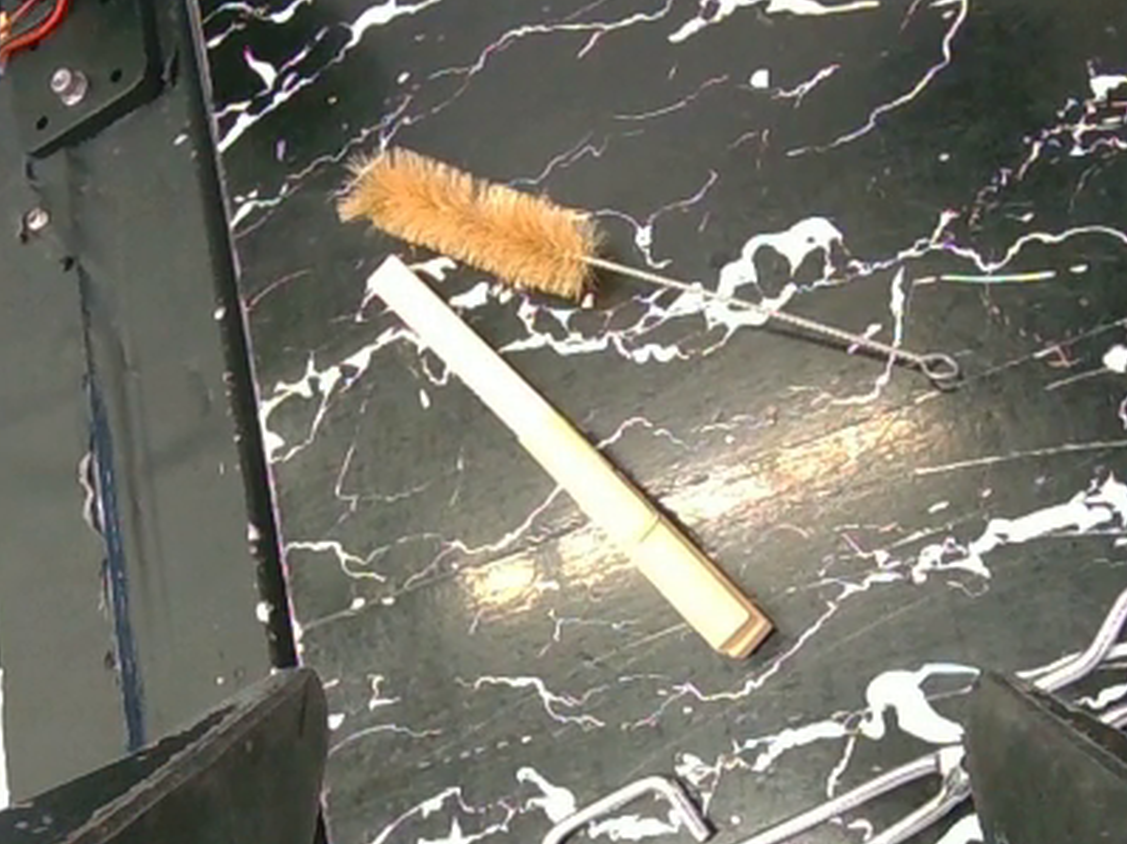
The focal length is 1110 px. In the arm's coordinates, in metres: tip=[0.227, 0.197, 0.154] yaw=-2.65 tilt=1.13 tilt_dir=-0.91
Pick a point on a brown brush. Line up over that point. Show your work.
Brown brush: at (535, 244)
Where the gripper would land: (851, 751)
Gap right in the image ≈ -0.083 m
Gap up in the image ≈ 0.150 m
Image right, in the arm's axes = (cos(yaw), sin(yaw)) = (cos(-2.65), sin(-2.65)) = (-0.882, -0.472)
Image up, in the arm's axes = (-sin(yaw), cos(yaw)) = (0.472, -0.882)
Move = gap right * image right + gap up * image up = -0.083 * (-0.882, -0.472) + 0.150 * (0.472, -0.882) = (0.144, -0.093) m
New position = tip + move = (0.227, 0.197) + (0.144, -0.093) = (0.371, 0.104) m
Distance to move = sqrt(0.144^2 + (-0.093)^2) = 0.171 m
Lined up to begin with (within 0.02 m)? 0.171 >= 0.02, so no
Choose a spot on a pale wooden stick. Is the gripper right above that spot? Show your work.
Pale wooden stick: at (653, 543)
Where the gripper would land: (851, 751)
Gap right in the image ≈ -0.047 m
Gap up in the image ≈ 0.056 m
Image right, in the arm's axes = (cos(yaw), sin(yaw)) = (cos(-2.65), sin(-2.65)) = (-0.882, -0.472)
Image up, in the arm's axes = (-sin(yaw), cos(yaw)) = (0.472, -0.882)
Move = gap right * image right + gap up * image up = -0.047 * (-0.882, -0.472) + 0.056 * (0.472, -0.882) = (0.068, -0.027) m
New position = tip + move = (0.227, 0.197) + (0.068, -0.027) = (0.295, 0.170) m
Distance to move = sqrt(0.068^2 + (-0.027)^2) = 0.073 m
Lined up (within 0.02 m)? 0.073 >= 0.02, so no
